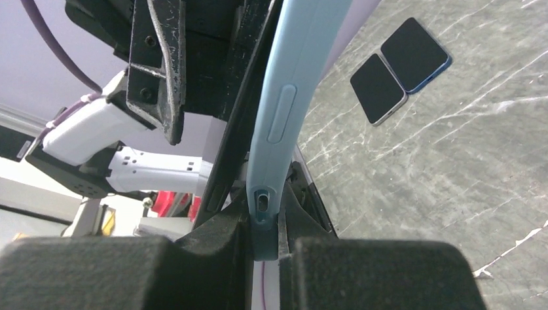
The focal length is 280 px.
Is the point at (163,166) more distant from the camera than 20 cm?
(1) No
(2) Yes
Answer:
(2)
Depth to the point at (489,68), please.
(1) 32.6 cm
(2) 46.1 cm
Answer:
(1)
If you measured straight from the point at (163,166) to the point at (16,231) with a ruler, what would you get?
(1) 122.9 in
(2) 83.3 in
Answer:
(1)
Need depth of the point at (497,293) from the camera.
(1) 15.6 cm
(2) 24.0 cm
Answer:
(2)
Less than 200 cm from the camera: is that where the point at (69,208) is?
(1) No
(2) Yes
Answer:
(1)
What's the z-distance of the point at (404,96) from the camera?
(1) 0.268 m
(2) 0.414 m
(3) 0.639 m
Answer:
(2)
